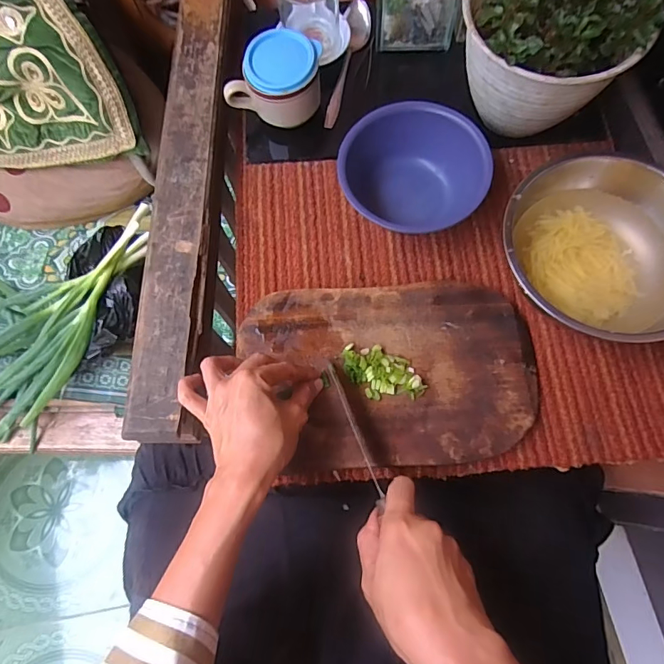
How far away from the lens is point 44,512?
0.924 meters

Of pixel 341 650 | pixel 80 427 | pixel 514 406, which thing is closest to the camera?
pixel 341 650

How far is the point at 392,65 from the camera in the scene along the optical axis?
564mm

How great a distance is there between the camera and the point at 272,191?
537 millimetres

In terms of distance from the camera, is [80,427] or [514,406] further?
[80,427]

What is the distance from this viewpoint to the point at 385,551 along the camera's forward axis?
32.3cm

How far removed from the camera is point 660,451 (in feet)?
1.366

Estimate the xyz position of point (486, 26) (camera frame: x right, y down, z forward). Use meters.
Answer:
(0.140, -0.277, 0.410)

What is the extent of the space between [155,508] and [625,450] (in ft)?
1.585

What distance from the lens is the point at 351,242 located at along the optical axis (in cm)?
51.1

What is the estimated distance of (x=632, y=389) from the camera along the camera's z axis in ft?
1.447

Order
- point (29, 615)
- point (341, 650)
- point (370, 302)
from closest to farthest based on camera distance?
point (341, 650) → point (370, 302) → point (29, 615)

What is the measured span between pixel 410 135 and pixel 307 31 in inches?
9.22

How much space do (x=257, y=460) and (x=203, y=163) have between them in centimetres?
34.1

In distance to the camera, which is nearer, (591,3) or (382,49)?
(591,3)

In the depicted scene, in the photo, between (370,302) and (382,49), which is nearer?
(370,302)

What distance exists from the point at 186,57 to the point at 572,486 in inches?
26.55

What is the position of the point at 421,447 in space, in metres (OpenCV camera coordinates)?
(0.082, 0.107, 0.417)

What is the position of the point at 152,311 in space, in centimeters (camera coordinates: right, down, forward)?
(-17.9, -2.0, 45.1)

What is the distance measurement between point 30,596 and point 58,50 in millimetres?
960

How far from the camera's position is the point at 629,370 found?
44.8 cm

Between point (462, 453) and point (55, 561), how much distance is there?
0.891 meters

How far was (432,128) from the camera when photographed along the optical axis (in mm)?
474
